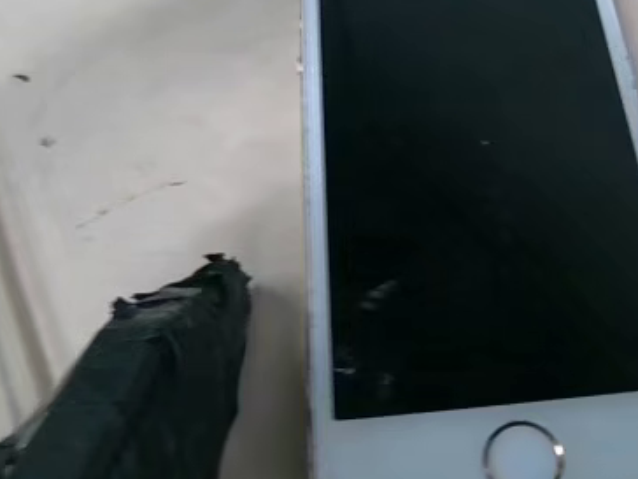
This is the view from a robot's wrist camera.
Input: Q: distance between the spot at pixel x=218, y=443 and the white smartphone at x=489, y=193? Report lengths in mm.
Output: 51 mm
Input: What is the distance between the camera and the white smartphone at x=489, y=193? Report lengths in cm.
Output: 10.0 cm
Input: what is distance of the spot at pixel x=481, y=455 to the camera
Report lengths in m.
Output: 0.085 m
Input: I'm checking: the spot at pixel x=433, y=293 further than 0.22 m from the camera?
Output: nope
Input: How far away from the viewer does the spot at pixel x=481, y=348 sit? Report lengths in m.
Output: 0.090 m
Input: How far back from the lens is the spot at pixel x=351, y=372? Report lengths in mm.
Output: 92 mm
